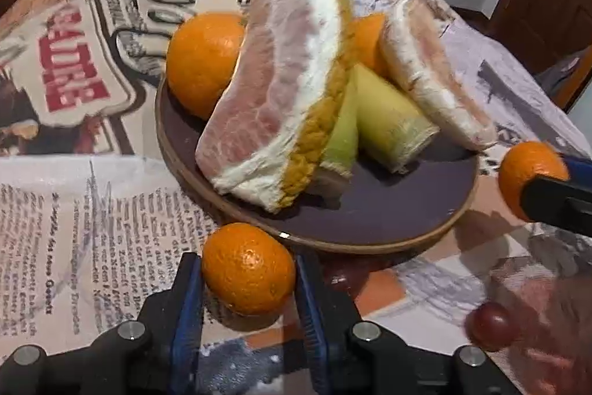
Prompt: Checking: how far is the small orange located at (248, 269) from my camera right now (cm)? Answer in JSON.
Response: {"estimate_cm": 10.7}

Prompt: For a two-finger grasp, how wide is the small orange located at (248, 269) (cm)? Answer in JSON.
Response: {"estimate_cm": 3.2}

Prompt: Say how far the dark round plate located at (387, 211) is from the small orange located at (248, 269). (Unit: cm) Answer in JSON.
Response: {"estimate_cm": 8.9}

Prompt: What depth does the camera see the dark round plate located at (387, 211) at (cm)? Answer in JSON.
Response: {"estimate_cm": 16.5}

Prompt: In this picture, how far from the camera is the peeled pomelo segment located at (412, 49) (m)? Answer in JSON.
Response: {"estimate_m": 0.171}

